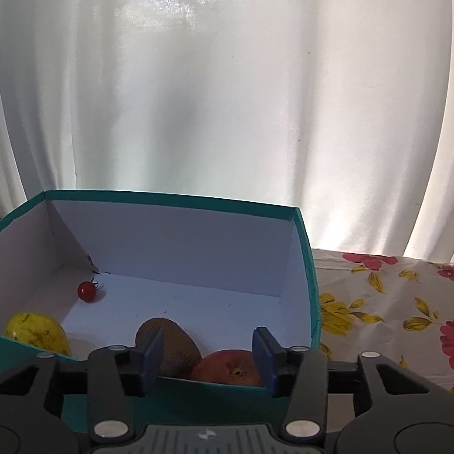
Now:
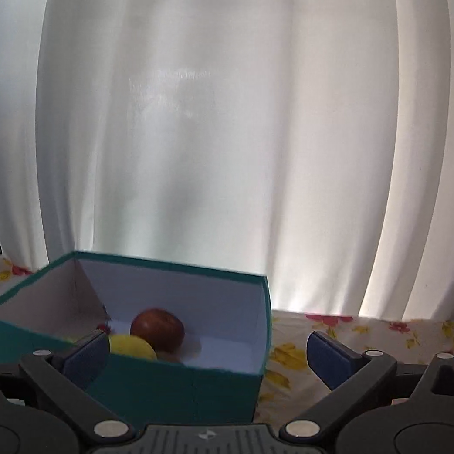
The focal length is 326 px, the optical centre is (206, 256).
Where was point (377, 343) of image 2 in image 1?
[427, 293]
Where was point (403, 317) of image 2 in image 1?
[451, 260]
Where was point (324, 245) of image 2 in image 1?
[367, 166]
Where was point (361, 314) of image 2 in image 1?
[407, 254]
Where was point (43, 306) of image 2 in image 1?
[9, 267]
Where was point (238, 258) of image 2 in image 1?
[257, 183]
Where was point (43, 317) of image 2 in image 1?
[11, 281]
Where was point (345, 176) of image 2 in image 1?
[392, 81]
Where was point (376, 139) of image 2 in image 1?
[428, 39]
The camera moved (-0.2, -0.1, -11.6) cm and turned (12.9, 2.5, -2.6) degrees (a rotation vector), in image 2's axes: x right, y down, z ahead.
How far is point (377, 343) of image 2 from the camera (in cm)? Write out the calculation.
Match in image 1: (427, 293)
Lens distortion: too large to triangulate
Estimated depth ≈ 45.9 cm
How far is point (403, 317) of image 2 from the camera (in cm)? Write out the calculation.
Match in image 1: (451, 260)
Lens distortion: too large to triangulate
Estimated depth ≈ 53.0 cm
